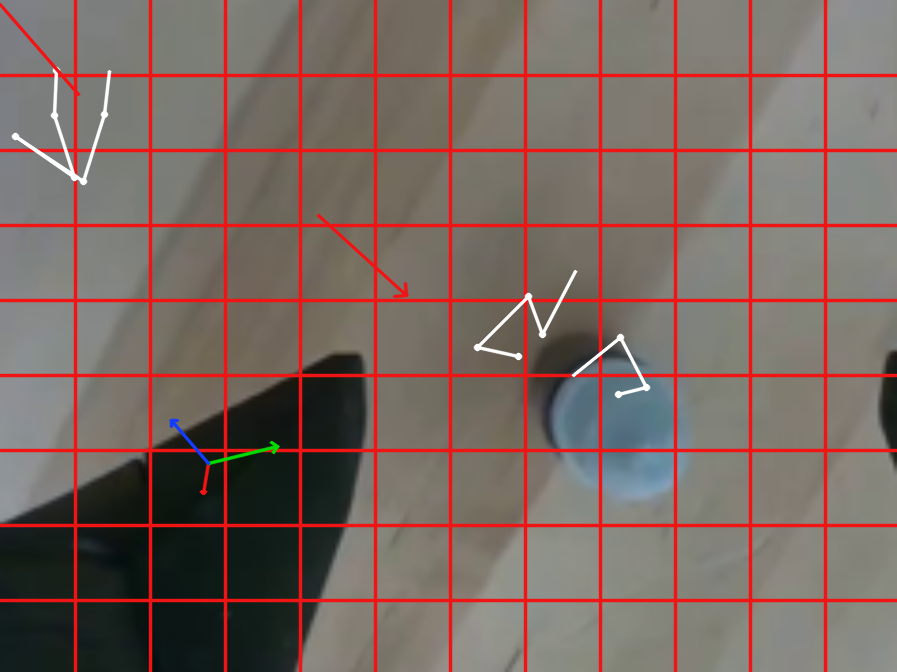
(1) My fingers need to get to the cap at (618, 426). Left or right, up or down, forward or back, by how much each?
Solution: Left: 4 mm, down: 1 mm, back: 6 mm.
